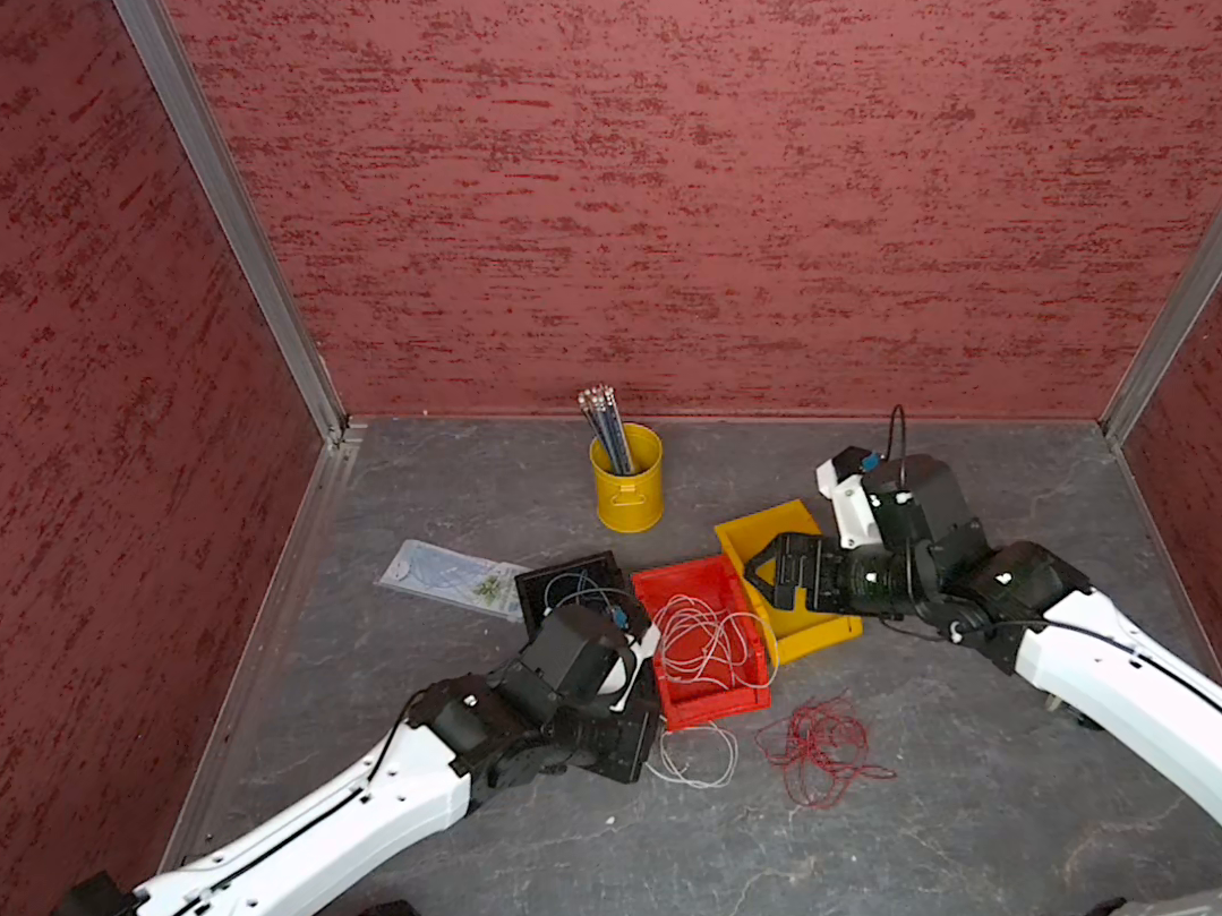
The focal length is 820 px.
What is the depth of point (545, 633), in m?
0.616
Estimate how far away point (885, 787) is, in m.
0.884
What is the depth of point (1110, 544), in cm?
110.5
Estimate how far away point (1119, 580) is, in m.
1.073
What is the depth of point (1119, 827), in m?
0.864
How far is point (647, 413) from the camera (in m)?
1.268
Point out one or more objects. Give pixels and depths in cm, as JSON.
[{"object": "bundle of metal rods", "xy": [599, 402], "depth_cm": 100.8}, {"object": "yellow metal cup", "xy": [624, 505], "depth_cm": 106.1}, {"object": "red cable tangle", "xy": [817, 750], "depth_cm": 92.0}]
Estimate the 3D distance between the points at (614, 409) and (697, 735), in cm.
40.5
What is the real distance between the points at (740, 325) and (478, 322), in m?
0.363
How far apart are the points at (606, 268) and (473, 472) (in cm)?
34.4
